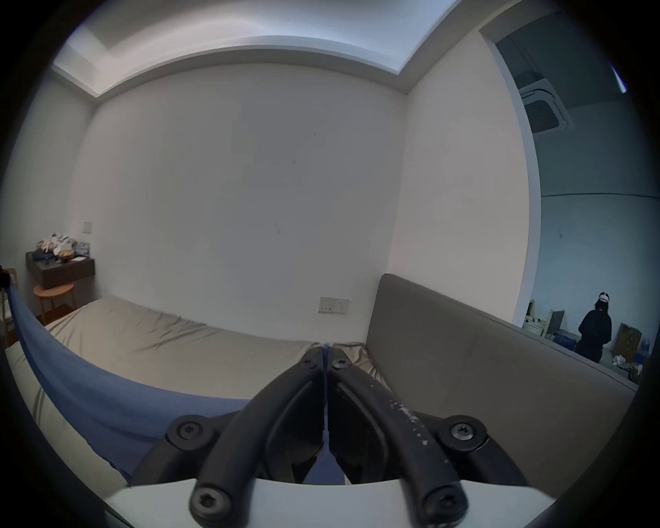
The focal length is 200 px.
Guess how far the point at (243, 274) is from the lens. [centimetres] about 103.4 centimetres
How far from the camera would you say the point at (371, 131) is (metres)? about 1.041 metres
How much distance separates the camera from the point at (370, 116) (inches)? about 40.4 inches
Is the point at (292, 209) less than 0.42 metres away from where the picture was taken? no
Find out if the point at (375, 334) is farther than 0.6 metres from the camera yes
